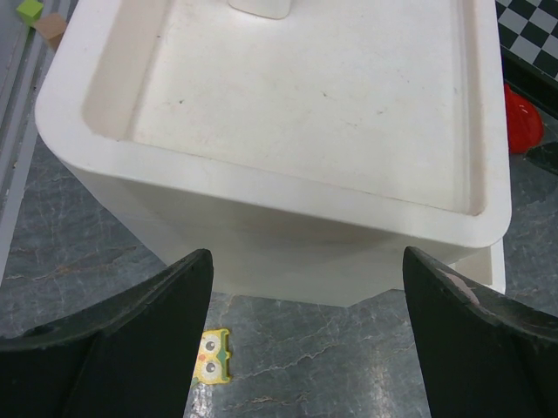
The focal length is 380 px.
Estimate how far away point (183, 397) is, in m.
0.11
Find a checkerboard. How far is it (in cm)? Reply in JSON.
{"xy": [550, 37], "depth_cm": 52.3}
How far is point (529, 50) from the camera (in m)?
0.51
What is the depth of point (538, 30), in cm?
52.4
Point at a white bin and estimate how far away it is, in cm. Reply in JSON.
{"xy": [285, 143], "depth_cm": 17.8}
